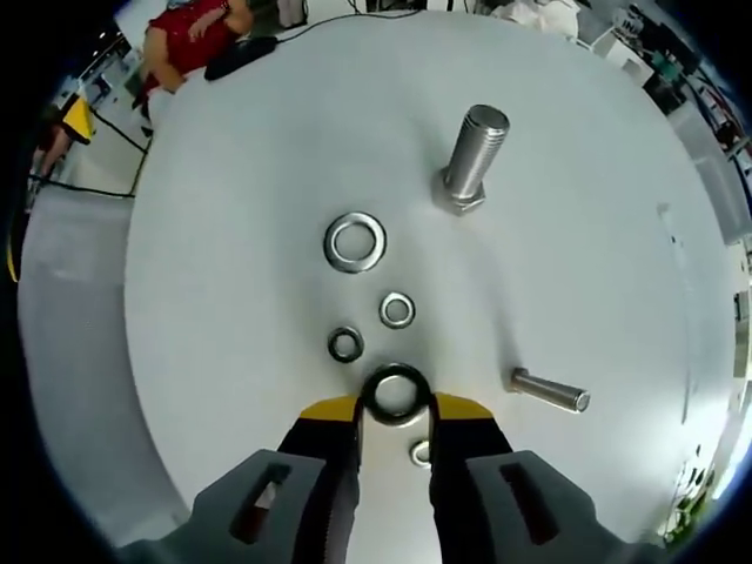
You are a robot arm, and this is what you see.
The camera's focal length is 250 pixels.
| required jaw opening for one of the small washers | 0.020 metres |
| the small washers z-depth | 0.134 metres |
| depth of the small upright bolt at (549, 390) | 0.086 metres |
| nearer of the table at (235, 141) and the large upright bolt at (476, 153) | the large upright bolt |
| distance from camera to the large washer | 0.126 metres |
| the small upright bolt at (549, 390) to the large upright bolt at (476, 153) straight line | 0.111 metres |
